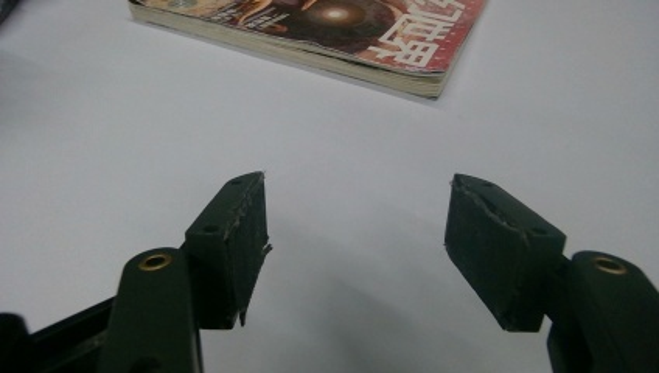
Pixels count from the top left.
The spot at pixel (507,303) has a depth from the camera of 7 centimeters.
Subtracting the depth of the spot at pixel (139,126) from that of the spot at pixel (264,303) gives -7 centimeters.
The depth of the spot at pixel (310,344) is 12 centimeters.
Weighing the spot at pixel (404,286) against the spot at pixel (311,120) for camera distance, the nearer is the spot at pixel (404,286).
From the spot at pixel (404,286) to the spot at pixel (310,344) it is 4 centimeters.
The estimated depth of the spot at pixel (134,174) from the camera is 17 centimeters.
